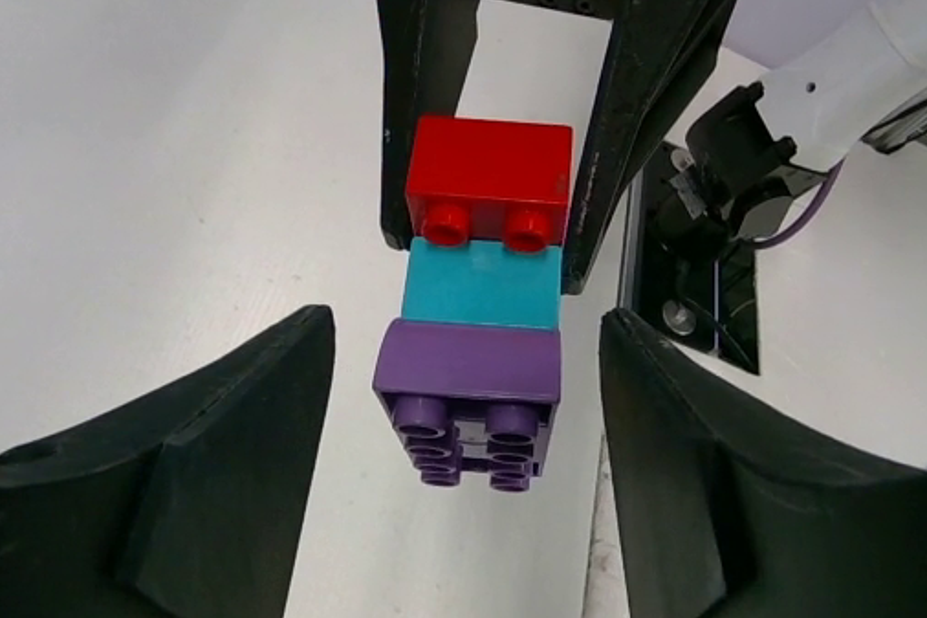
Suppose the image is mirrored top-to-bottom; is the red lego at pixel <488, 178> then positioned lower in it than the purple brick at pixel <468, 393>?
yes
If you crop this photo a little at a time from the bottom edge, which of the purple brick at pixel <468, 393> or the red lego at pixel <488, 178> gets cut off first?
the purple brick
